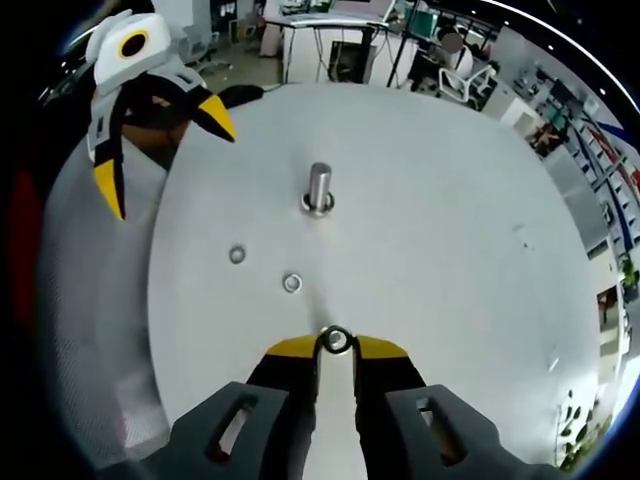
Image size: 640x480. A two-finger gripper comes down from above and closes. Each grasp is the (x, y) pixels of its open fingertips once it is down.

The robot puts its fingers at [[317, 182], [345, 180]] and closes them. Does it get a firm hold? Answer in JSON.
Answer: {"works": false, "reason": "finger_hits_object"}

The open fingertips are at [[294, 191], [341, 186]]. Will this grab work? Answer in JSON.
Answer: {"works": true}

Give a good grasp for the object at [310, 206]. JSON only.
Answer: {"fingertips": [[301, 184], [337, 193]]}

